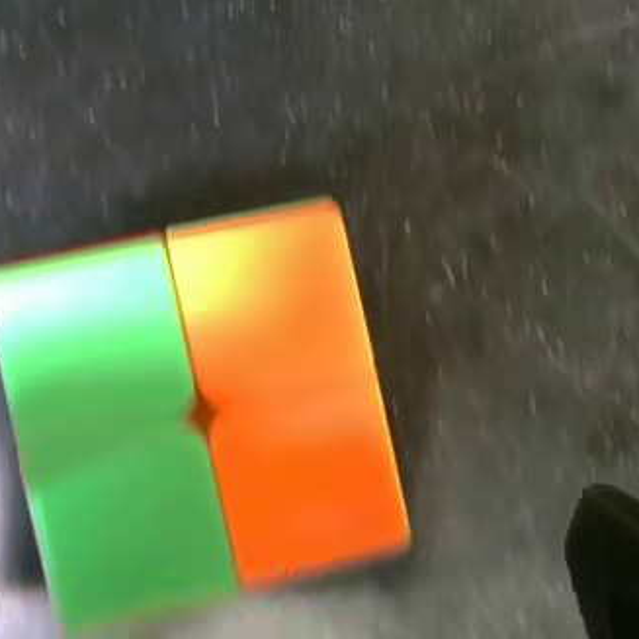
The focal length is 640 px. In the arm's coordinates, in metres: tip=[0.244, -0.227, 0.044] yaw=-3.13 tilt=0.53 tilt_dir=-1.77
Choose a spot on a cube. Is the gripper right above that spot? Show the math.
Cube: pixel (190, 415)
Spot straight below the gripper: (261, 472)
Offset right in the image ≈ -0.013 m
Offset up in the image ≈ 0.009 m
Image right, in the arm's axes = (cos(yaw), sin(yaw)) = (cos(-3.13), sin(-3.13)) = (-1.000, -0.012)
Image up, in the arm's axes = (-sin(yaw), cos(yaw)) = (0.012, -1.000)
Move = offset right × image right + offset up × image up = -0.013 × (-1.000, -0.012) + 0.009 × (0.012, -1.000) = (0.013, -0.009) m
Goal = tip + move = (0.244, -0.227) + (0.013, -0.009) = (0.257, -0.236) m
Length of the move = √(0.013² + (-0.009)²) = 0.016 m
Lined up (within 0.02 m)? 0.016 < 0.02, so yes
